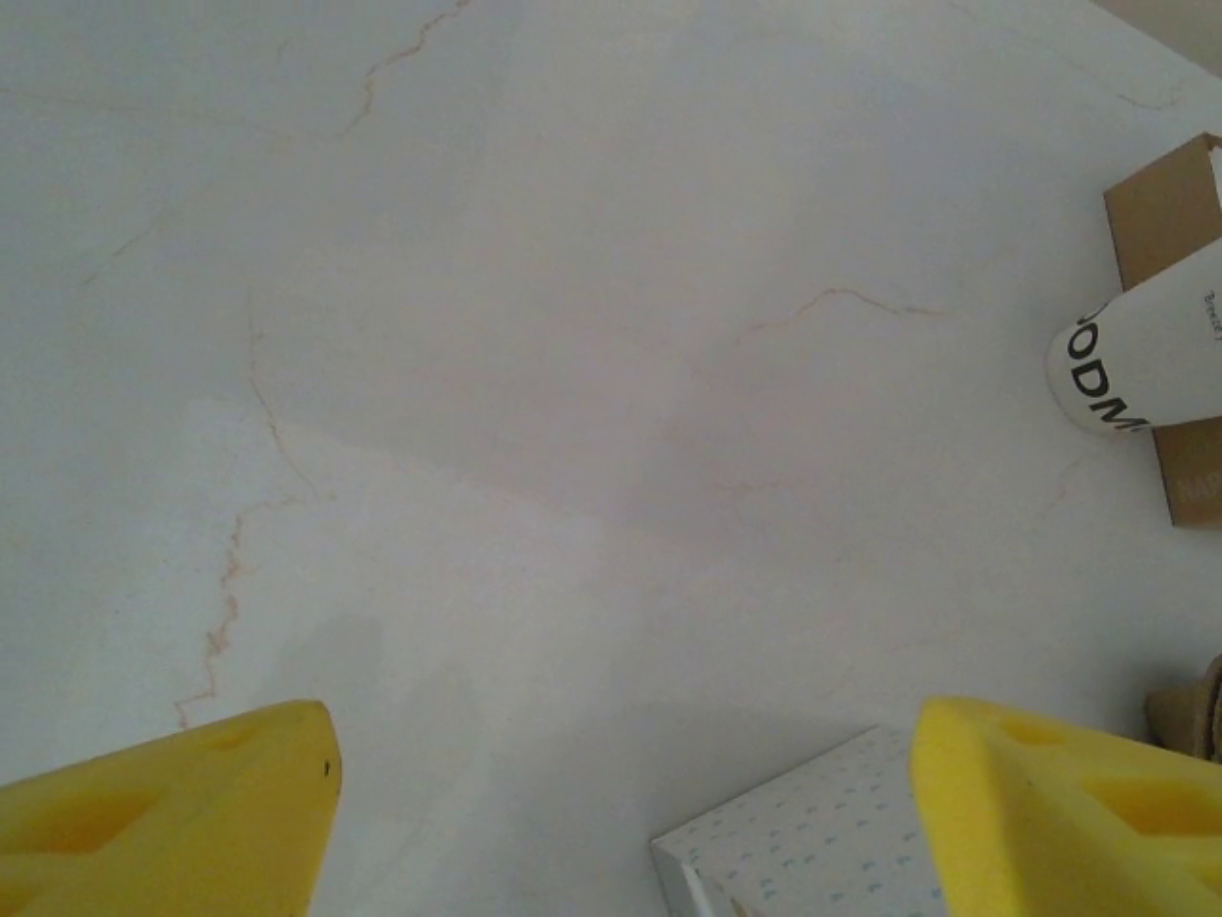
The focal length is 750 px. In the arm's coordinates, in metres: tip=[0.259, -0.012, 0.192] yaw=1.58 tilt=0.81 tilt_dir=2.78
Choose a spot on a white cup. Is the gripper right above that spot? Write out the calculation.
White cup: pixel (1138, 363)
Going straight down, the gripper lands at: (436, 703)
Error right in the picture ≈ 0.304 m
Error up in the picture ≈ 0.146 m
Picture right, in the arm's axes = (cos(yaw), sin(yaw)) = (cos(1.58), sin(1.58)) = (-0.009, 1.000)
Picture up, in the arm's axes = (-sin(yaw), cos(yaw)) = (-1.000, -0.009)
Move = error right · picture right + error up · picture up = 0.304 · (-0.009, 1.000) + 0.146 · (-1.000, -0.009) = (-0.149, 0.303) m
Target = tip + move = (0.259, -0.012) + (-0.149, 0.303) = (0.110, 0.291) m
Distance to move = √((-0.149)² + 0.303²) = 0.338 m
Lined up (within 0.02 m)? 0.338 ≥ 0.02, so no
